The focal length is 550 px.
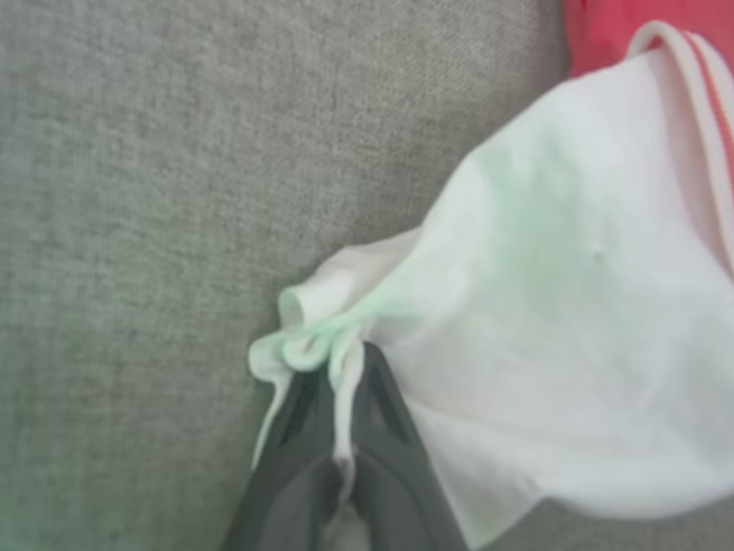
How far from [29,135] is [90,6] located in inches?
0.81

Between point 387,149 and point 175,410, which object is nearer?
point 175,410

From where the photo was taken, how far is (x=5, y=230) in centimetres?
6.4

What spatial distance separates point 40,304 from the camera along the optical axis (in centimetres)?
6.4

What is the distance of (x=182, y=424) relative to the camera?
0.07 metres

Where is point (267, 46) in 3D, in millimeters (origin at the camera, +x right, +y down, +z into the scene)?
(-15, -35, 83)

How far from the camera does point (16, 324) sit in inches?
2.47

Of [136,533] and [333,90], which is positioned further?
[333,90]

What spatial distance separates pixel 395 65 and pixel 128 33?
0.04 meters

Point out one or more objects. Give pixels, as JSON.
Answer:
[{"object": "white sleeve", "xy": [585, 327]}]

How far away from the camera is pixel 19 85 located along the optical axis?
0.07 m

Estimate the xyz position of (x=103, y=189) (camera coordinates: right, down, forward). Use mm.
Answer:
(-34, -11, 69)

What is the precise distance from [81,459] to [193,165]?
0.131ft

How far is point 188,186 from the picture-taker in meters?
0.07

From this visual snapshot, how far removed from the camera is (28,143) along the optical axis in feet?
0.22

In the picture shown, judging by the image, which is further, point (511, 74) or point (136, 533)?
point (511, 74)

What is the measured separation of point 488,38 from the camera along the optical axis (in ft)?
0.35

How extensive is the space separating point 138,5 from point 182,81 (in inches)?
0.48
